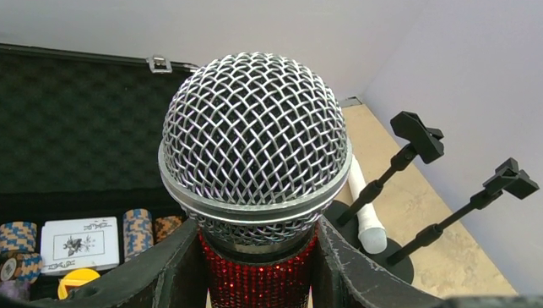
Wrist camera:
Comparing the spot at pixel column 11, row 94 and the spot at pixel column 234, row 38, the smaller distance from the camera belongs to the spot at pixel column 11, row 94.
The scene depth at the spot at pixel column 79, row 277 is 459 millimeters.
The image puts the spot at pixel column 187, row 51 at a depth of 582 millimeters.
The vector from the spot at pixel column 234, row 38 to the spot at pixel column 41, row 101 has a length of 303 millimeters.
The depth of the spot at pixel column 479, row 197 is 484 millimeters.
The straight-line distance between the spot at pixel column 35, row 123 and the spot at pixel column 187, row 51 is 241 millimeters.
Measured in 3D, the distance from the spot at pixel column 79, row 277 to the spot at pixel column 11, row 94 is 235 millimeters.
